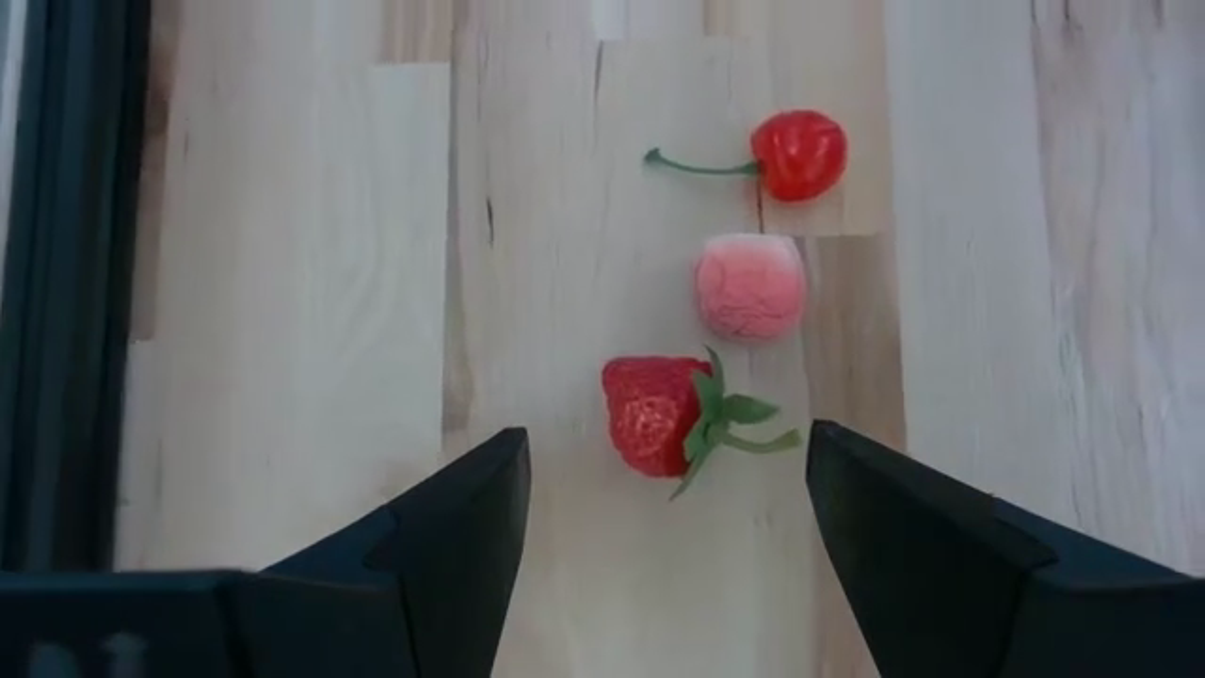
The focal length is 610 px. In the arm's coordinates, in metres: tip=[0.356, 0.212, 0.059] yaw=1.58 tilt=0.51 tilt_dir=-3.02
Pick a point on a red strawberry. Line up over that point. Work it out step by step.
Red strawberry: at (658, 415)
Going straight down, the gripper lands at: (661, 450)
Offset right in the image ≈ -0.001 m
Offset up in the image ≈ 0.008 m
Image right, in the arm's axes = (cos(yaw), sin(yaw)) = (cos(1.58), sin(1.58)) = (-0.009, 1.000)
Image up, in the arm's axes = (-sin(yaw), cos(yaw)) = (-1.000, -0.009)
Move = offset right × image right + offset up × image up = -0.001 × (-0.009, 1.000) + 0.008 × (-1.000, -0.009) = (-0.008, -0.001) m
Target = tip + move = (0.356, 0.212) + (-0.008, -0.001) = (0.348, 0.211) m
Length of the move = √((-0.008)² + (-0.001)²) = 0.008 m
Already lined up (within 0.02 m)? 0.008 < 0.02, so yes
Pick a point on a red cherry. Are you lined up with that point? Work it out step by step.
Red cherry: at (801, 155)
Going straight down, the gripper lands at: (661, 450)
Offset right in the image ≈ 0.039 m
Offset up in the image ≈ 0.076 m
Image right, in the arm's axes = (cos(yaw), sin(yaw)) = (cos(1.58), sin(1.58)) = (-0.009, 1.000)
Image up, in the arm's axes = (-sin(yaw), cos(yaw)) = (-1.000, -0.009)
Move = offset right × image right + offset up × image up = 0.039 × (-0.009, 1.000) + 0.076 × (-1.000, -0.009) = (-0.076, 0.038) m
Target = tip + move = (0.356, 0.212) + (-0.076, 0.038) = (0.280, 0.250) m
Length of the move = √((-0.076)² + 0.038²) = 0.085 m
Lined up (within 0.02 m)? 0.085 ≥ 0.02, so no
